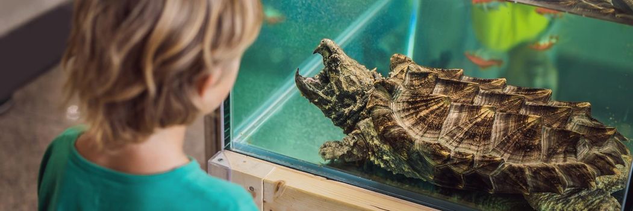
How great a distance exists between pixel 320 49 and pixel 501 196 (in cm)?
43

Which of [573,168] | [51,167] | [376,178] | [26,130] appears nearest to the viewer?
[51,167]

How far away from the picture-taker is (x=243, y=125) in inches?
48.0

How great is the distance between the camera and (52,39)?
228 centimetres

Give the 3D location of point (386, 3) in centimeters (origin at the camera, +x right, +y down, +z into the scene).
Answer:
(14, -20, 114)

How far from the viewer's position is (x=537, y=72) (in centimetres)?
116

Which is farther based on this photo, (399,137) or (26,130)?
(26,130)

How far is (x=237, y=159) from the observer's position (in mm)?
1187

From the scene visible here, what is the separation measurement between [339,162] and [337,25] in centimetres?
27

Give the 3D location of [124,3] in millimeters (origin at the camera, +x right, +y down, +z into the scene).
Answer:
(-166, -88, 501)

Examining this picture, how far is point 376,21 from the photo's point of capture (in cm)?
113

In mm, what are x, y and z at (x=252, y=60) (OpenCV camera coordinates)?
(-127, -89, 1153)

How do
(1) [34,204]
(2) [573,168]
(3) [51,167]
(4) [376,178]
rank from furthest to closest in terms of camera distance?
(1) [34,204], (4) [376,178], (2) [573,168], (3) [51,167]

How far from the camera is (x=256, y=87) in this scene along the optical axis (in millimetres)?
1192

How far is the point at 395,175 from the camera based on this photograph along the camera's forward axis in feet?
3.60

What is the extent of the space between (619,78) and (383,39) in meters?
0.44

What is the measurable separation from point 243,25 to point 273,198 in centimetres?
66

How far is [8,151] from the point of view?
194cm

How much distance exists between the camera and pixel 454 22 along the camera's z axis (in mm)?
1149

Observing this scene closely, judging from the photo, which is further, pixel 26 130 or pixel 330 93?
pixel 26 130

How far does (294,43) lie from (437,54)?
0.30 m

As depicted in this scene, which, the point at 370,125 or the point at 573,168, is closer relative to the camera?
the point at 573,168

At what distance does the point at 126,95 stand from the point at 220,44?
9 cm
